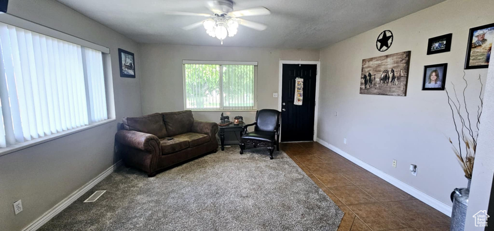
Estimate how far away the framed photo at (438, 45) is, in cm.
218.4
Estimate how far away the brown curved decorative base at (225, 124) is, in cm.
432.0
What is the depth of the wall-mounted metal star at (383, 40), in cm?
292.0
